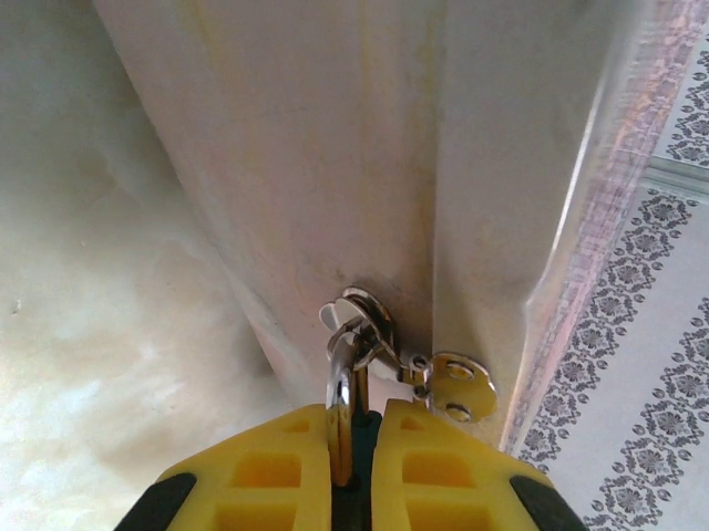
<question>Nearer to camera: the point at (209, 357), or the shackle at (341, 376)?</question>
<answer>the shackle at (341, 376)</answer>
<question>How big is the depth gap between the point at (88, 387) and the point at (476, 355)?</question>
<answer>5.2 cm</answer>
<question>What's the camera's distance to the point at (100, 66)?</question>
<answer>9.5 cm</answer>
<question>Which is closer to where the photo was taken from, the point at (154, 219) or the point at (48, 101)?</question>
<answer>the point at (48, 101)</answer>
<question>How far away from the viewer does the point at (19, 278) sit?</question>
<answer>10.1 cm</answer>
